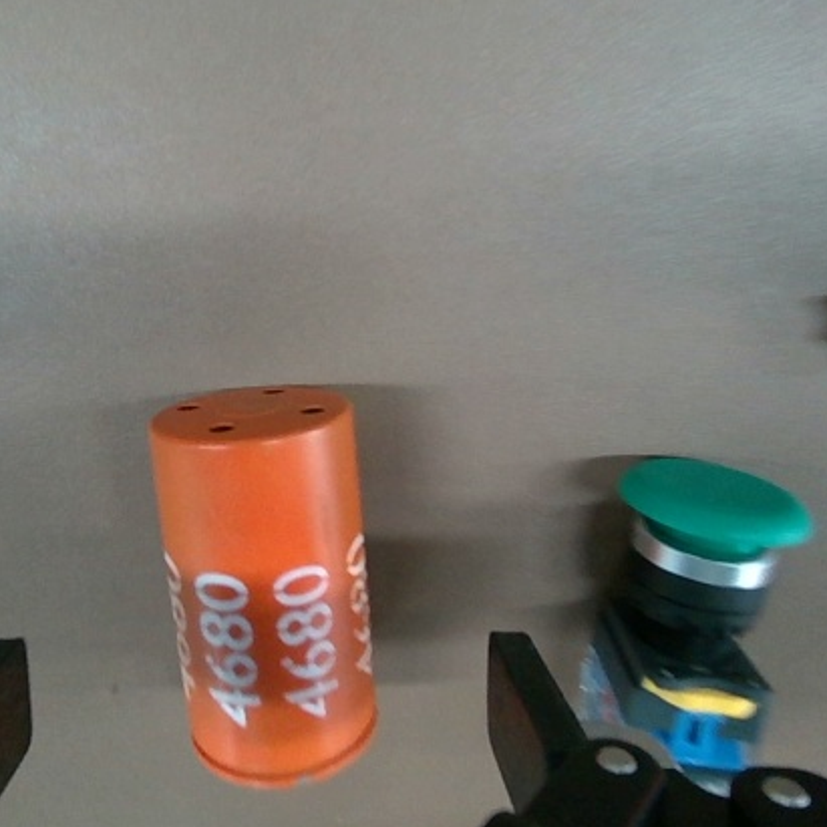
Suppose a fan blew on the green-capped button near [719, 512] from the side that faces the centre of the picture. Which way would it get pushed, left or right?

right

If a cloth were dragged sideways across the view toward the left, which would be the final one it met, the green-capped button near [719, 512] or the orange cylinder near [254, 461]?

the orange cylinder

